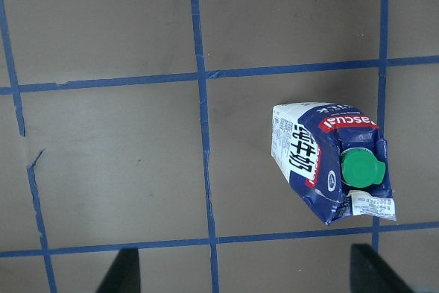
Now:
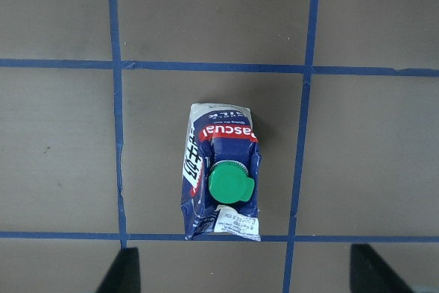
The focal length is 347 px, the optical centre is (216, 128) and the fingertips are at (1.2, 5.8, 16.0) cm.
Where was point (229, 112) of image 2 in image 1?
[336, 106]
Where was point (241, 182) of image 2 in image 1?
[372, 166]
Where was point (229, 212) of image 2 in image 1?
[362, 196]
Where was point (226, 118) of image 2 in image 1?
[339, 110]
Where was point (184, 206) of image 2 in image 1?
[307, 197]
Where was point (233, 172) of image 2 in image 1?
[364, 157]
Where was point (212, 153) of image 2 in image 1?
[340, 142]
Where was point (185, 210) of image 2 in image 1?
[309, 200]
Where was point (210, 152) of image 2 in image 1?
[338, 141]
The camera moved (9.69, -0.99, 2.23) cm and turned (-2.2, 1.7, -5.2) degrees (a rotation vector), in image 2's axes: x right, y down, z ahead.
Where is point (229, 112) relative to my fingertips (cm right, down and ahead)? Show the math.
In image 1: (336, 106)
Lens distortion: small
Corrected for the turn = (336, 106) rotated by (2.2, -1.7, 5.2) degrees = (327, 103)
Disparity in x = 327 - 229 = 98 px
Pixels from centre = 327 - 216 = 111 px
Depth = (focal length * move right - pixels from centre * move ahead) / disparity = (347 * 9.69 - 111 * 2.23) / 98 = (3362.43 - 247.53) / 98 = 3114.9 / 98 = 31.8 cm
Right of the camera = (x - centre x) * depth / focal length = (229 - 216) * 31.8 / 347 = 1.2 cm
Down from the camera = (y - centre y) * depth / focal length = (112 - 128) * 31.8 / 347 = -1.5 cm
From the fingertips = (right, down, depth) - fingertips = (1.2, -1.5, 31.8) - (1.2, 5.8, 16.0) = (0.0, -7.3, 15.8) cm
Would closing now pinch that exact spot? no
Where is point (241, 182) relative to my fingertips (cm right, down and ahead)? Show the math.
In image 1: (372, 166)
Lens distortion: small
Corrected for the turn = (372, 166) rotated by (2.2, -1.7, 5.2) degrees = (356, 165)
Disparity in x = 356 - 241 = 115 px
Pixels from centre = 356 - 216 = 140 px
Depth = (focal length * move right - pixels from centre * move ahead) / disparity = (347 * 9.69 - 140 * 2.23) / 115 = (3362.43 - 312.2) / 115 = 3050.23 / 115 = 26.5 cm
Right of the camera = (x - centre x) * depth / focal length = (241 - 216) * 26.5 / 347 = 1.9 cm
Down from the camera = (y - centre y) * depth / focal length = (182 - 128) * 26.5 / 347 = 4.1 cm
From the fingertips = (right, down, depth) - fingertips = (1.9, 4.1, 26.5) - (1.2, 5.8, 16.0) = (0.7, -1.7, 10.5) cm
Would closing now pinch that exact spot? no
